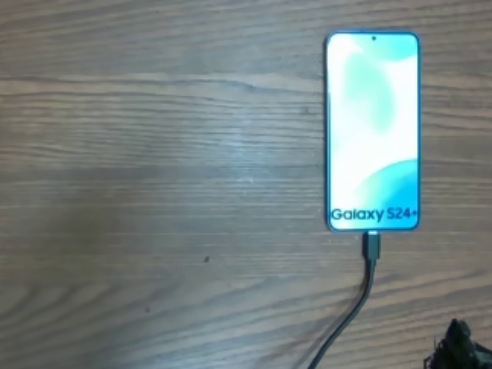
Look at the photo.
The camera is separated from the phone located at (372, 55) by 39.1 cm.
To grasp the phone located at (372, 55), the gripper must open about 7.5 cm.
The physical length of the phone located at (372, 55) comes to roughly 15.7 cm.
